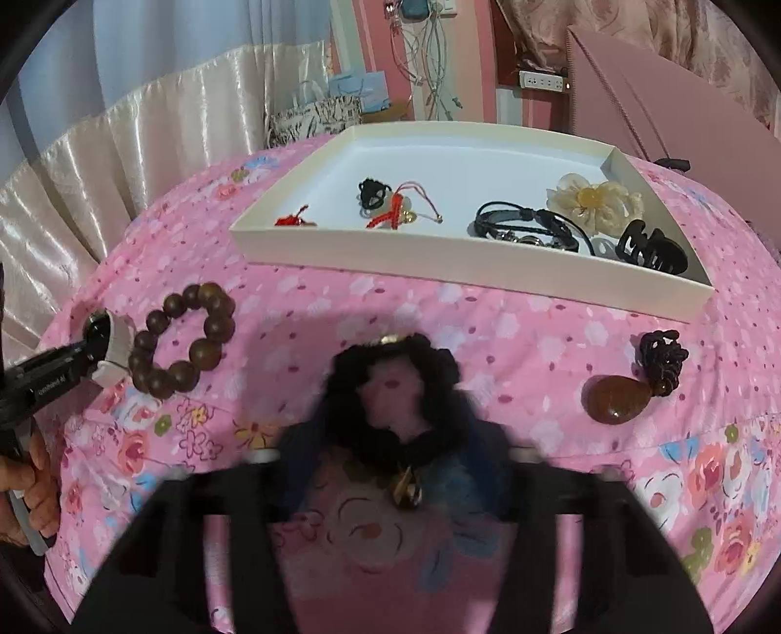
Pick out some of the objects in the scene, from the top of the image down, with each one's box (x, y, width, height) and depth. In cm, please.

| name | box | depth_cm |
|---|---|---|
| light blue paper bag | [329, 71, 61, 42] | 77.1 |
| white shallow box | [230, 122, 483, 199] | 24.0 |
| beige flower hair tie | [547, 173, 97, 65] | 16.8 |
| black hair tie | [358, 178, 33, 33] | 22.6 |
| red string bracelet | [367, 181, 76, 49] | 18.6 |
| black cord bracelet | [474, 201, 122, 55] | 19.7 |
| brown wooden bead bracelet | [128, 282, 107, 118] | 14.5 |
| brown stone pendant | [584, 376, 68, 49] | 10.5 |
| brown stone pendant | [389, 467, 33, 43] | 9.7 |

